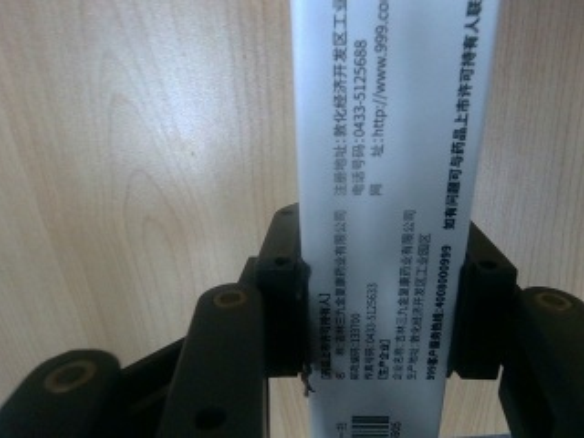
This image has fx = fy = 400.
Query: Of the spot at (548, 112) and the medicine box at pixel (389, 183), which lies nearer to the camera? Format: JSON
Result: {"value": "medicine box at pixel (389, 183)"}
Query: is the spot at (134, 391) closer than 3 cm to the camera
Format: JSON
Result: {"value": false}
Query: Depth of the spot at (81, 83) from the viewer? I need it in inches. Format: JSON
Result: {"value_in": 6.3}
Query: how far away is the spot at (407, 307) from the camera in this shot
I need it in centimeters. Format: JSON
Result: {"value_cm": 7.5}
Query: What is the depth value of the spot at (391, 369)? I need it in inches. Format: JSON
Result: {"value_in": 3.2}
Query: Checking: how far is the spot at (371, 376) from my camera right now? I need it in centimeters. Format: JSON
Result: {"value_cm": 8.2}
